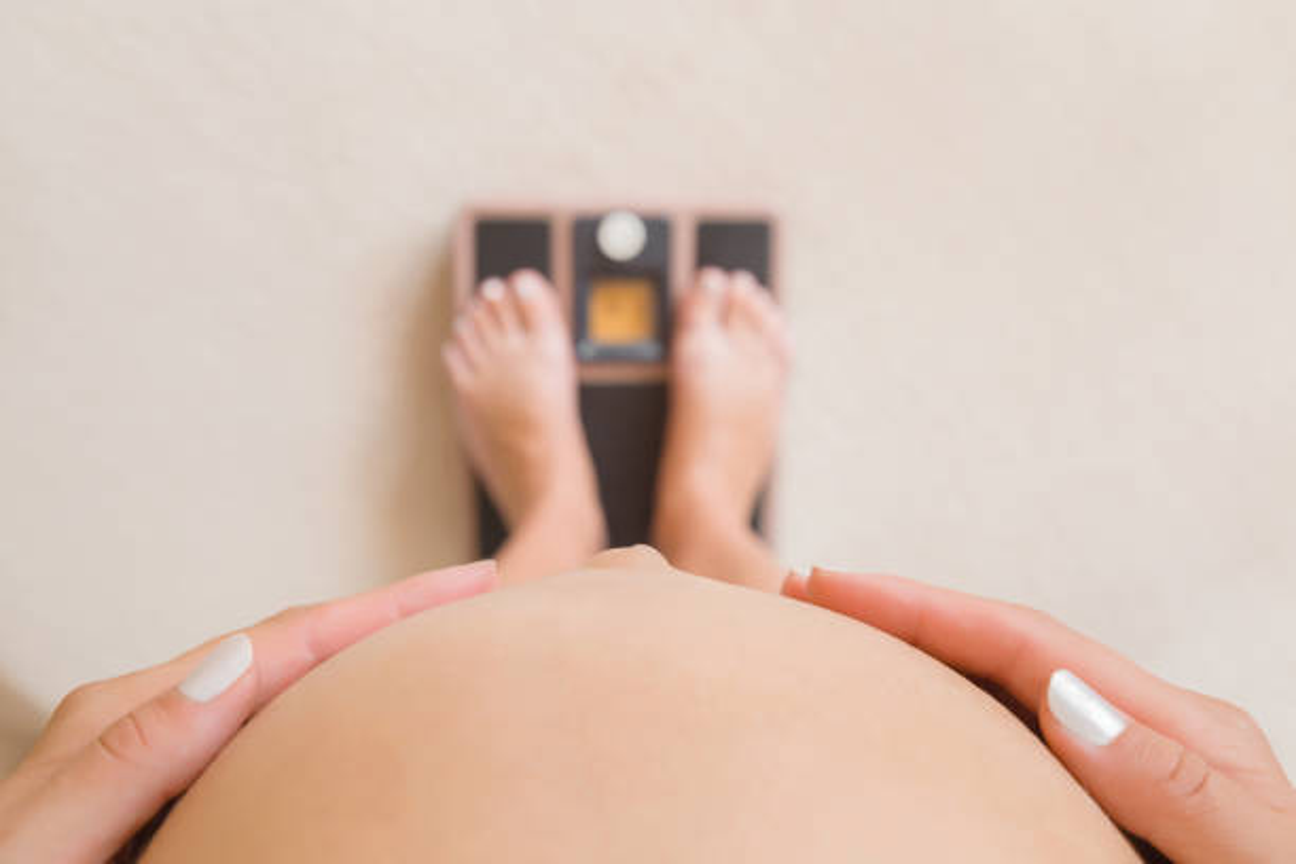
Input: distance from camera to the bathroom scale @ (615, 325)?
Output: About 92.5cm
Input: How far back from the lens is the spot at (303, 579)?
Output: About 95.1cm
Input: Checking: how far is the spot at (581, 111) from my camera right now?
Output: About 88.0cm
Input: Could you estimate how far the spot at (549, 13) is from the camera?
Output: About 86.7cm
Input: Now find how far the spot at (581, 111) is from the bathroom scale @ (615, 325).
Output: About 16.3cm
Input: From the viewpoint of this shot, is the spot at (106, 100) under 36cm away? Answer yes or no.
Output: No
